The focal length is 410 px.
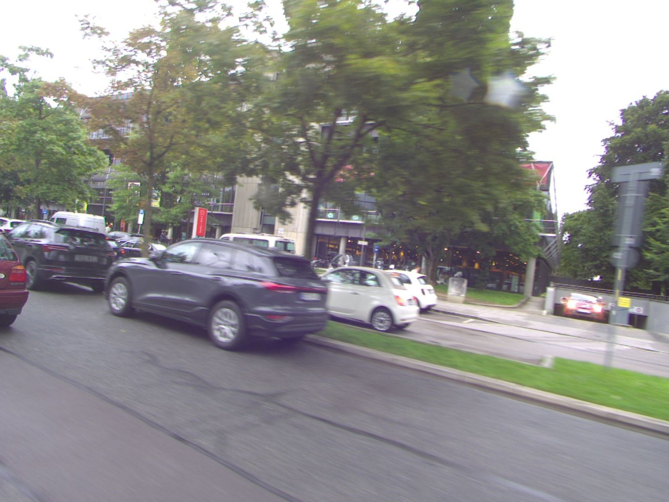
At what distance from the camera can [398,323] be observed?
32.5 ft

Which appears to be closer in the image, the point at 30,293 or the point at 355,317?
the point at 30,293

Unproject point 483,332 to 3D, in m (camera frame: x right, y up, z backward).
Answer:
(4.70, -2.47, -13.04)

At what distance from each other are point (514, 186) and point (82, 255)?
9.73 meters

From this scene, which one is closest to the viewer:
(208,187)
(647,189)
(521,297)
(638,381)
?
(638,381)

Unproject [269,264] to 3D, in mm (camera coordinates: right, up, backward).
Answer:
(-1007, -200, -6339)

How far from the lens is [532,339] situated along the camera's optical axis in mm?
12771

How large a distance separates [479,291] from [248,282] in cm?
2348

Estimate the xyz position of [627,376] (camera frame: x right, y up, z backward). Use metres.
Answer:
(5.39, -2.22, -7.63)

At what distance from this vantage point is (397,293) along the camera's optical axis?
1010 cm

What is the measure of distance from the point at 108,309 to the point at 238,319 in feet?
12.6

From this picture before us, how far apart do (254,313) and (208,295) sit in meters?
0.99

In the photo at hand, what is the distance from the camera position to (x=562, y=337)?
46.5 feet

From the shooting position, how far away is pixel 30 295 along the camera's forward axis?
515 cm

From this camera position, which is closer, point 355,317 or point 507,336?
point 355,317

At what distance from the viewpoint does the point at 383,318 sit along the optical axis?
10.00m

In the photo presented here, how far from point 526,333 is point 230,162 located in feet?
35.7

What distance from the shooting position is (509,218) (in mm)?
23880

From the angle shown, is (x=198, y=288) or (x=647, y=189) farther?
(x=647, y=189)

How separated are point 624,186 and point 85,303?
11.3 metres

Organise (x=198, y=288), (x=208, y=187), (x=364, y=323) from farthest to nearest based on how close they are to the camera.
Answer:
1. (x=208, y=187)
2. (x=364, y=323)
3. (x=198, y=288)

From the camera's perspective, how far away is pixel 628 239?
7949mm

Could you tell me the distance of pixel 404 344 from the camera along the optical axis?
25.8 feet
